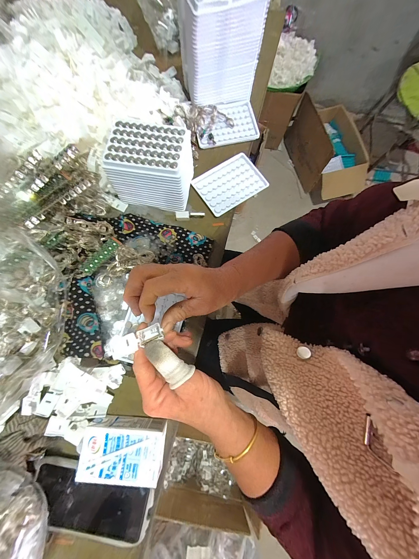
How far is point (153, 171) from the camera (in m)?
0.315
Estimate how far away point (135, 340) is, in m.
0.213
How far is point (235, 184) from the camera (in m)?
0.404
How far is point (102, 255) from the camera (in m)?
0.326
